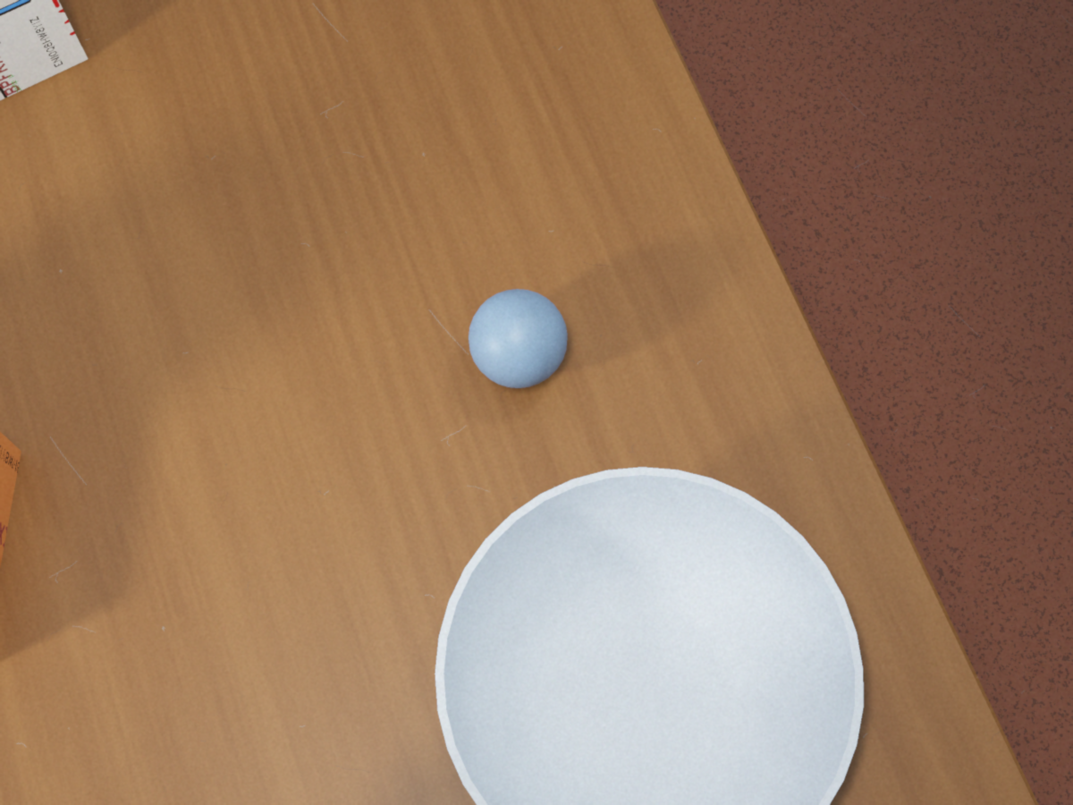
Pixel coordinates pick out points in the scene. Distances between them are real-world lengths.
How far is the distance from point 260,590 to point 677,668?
0.541 feet

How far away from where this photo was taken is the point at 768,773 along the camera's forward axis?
516 millimetres

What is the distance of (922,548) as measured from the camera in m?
1.433

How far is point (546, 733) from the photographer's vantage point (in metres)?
0.531

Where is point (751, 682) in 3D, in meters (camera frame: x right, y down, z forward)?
(0.082, 0.106, 0.538)

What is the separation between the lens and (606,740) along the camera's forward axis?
53.1 cm

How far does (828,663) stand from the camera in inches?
20.30

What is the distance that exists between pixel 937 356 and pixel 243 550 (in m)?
1.096

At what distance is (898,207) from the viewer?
5.134 feet

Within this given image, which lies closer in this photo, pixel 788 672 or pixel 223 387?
pixel 788 672

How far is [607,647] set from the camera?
0.543 metres

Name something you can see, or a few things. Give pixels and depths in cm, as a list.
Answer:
- ball (518,338): 54.9 cm

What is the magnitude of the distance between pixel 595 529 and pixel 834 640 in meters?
0.098

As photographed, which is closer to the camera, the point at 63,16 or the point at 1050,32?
the point at 63,16

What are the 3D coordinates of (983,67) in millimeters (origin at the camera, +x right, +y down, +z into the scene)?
(515, -386, 1627)

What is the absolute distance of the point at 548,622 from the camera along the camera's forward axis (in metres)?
0.544

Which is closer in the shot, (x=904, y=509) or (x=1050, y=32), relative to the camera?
(x=904, y=509)

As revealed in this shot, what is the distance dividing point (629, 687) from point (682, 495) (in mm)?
76
